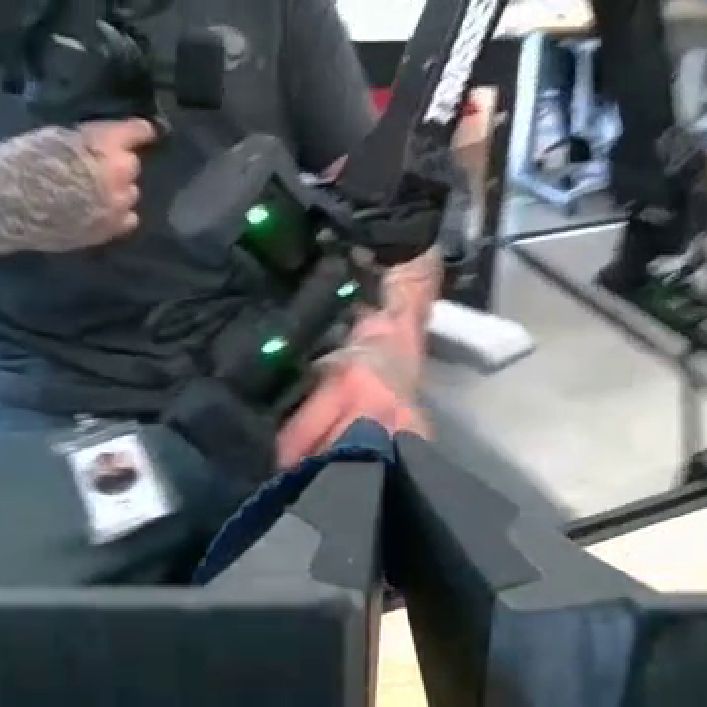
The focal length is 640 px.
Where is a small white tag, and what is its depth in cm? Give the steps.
Pixel: (124, 493)
Endpoints: (82, 498), (159, 474)
Size in pixels = √((159 - 82)² + (498 - 474)²) = 81 px
True size ≈ 5.6 cm
Distance = focal length · true size / size in pixels = 640 · 5.6 / 81 = 44.2 cm
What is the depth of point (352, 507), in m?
0.075
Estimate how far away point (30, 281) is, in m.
0.490
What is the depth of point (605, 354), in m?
2.104
